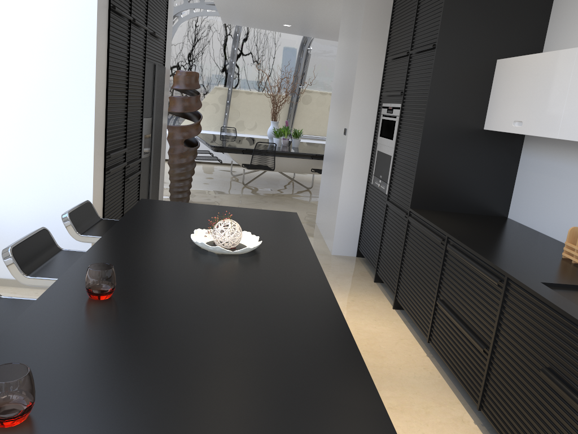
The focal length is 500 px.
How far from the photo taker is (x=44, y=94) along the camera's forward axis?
345 cm

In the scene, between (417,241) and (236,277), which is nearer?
(236,277)

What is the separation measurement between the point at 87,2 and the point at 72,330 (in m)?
2.69

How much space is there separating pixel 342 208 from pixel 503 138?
1917 millimetres

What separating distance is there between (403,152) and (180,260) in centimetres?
265

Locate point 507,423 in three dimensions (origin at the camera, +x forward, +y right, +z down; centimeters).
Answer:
(238, 104, 98)

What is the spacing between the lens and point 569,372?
1.98 metres

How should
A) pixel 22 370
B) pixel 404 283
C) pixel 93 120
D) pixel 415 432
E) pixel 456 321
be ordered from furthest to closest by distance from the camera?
pixel 404 283 > pixel 93 120 > pixel 456 321 > pixel 415 432 > pixel 22 370

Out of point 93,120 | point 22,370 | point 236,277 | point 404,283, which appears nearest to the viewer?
point 22,370

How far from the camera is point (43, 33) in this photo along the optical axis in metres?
3.36

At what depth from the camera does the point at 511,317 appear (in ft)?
7.91

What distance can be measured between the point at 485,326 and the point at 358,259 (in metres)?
2.77

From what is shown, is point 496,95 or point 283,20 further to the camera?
point 283,20

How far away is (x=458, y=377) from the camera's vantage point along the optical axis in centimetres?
291

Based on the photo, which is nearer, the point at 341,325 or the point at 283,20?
the point at 341,325

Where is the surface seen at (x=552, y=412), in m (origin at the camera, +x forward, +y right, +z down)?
(2.07, 1.09, 0.81)

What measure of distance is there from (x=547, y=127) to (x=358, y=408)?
2513mm

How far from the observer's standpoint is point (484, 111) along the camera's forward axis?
12.5ft

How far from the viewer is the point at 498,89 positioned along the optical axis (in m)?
3.66

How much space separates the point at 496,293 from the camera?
2568mm

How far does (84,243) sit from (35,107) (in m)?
1.01

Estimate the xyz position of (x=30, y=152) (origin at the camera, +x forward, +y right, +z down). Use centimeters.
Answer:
(353, -182, -46)

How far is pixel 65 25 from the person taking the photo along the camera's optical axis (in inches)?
132
